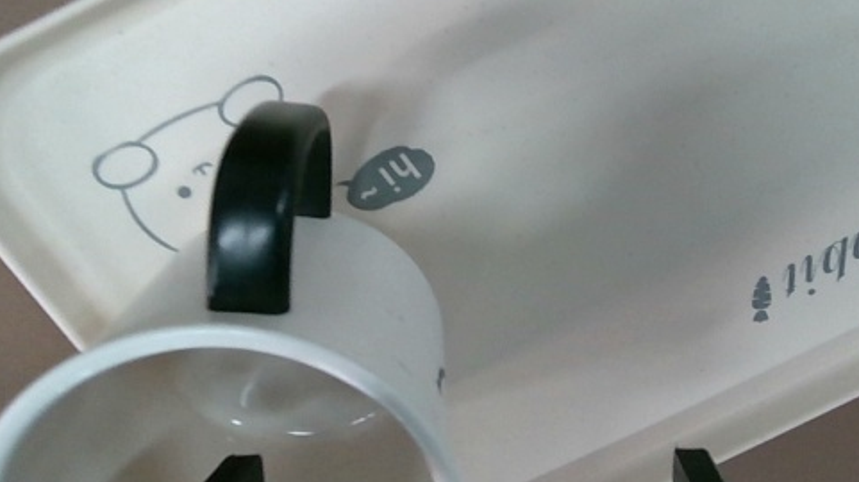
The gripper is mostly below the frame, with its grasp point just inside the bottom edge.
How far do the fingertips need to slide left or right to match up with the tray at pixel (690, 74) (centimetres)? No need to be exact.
The side-to-side move that centers the gripper on the tray at pixel (690, 74) is 6 centimetres to the right.

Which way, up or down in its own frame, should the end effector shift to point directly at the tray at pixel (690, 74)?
For pointing at the tray at pixel (690, 74), the required vertical shift in the tool frame is up.

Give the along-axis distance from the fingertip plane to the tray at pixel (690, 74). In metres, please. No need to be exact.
Counting only the direction the gripper points, the tray at pixel (690, 74) is ahead of the jaw tips by 0.05 metres.

